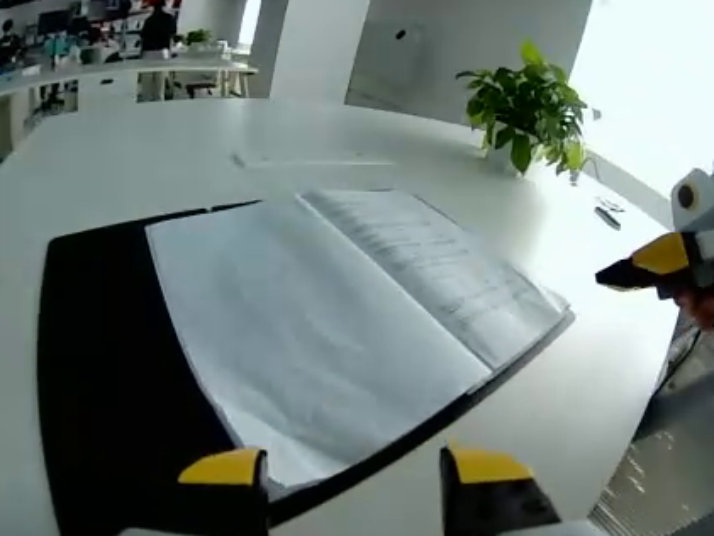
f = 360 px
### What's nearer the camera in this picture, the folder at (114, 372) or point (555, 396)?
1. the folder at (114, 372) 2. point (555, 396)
1

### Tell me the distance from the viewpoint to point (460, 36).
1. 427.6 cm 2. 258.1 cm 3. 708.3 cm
2

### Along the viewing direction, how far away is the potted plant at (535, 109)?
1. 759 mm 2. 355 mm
1

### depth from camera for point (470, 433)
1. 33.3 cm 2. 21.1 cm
2

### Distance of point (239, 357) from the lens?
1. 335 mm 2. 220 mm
2

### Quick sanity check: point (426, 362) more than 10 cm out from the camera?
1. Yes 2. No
1

